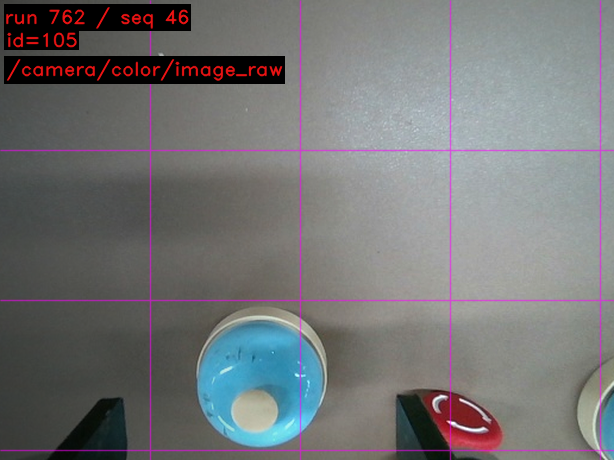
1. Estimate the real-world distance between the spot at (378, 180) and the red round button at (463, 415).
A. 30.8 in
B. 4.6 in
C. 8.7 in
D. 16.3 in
B.
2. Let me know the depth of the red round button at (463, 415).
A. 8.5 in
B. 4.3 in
A.
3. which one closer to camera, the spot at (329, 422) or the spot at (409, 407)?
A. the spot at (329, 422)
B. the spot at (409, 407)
B.
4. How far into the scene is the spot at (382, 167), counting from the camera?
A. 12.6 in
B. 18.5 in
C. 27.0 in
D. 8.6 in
D.
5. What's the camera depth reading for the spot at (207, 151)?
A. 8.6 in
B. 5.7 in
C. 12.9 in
A.
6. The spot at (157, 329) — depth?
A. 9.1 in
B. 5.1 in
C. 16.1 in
A.
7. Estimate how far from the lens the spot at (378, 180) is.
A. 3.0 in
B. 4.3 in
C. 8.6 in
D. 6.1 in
C.
